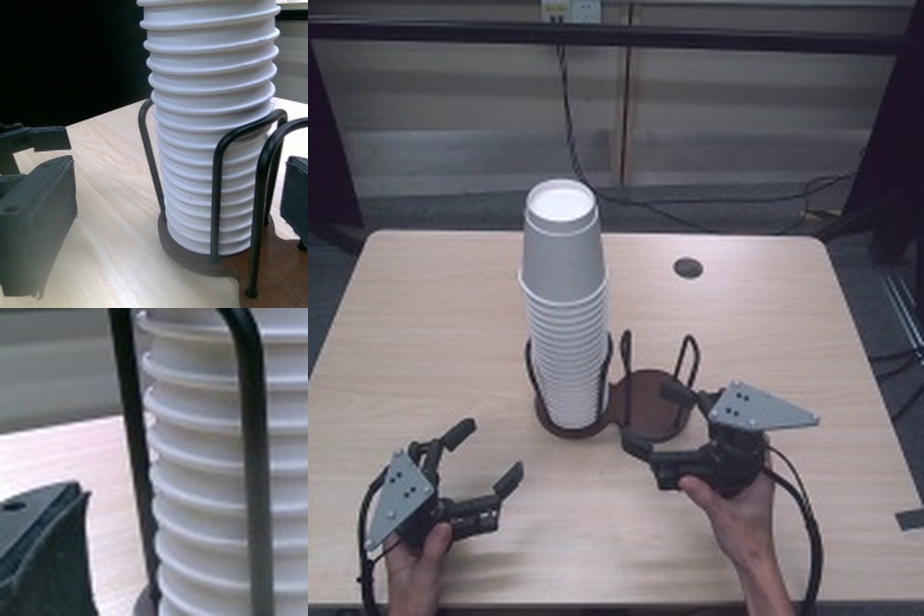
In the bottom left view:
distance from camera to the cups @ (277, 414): 7.2 inches
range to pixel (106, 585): 11.7 inches
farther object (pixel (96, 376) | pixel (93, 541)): Pixel (96, 376)
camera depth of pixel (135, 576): 12.0 inches
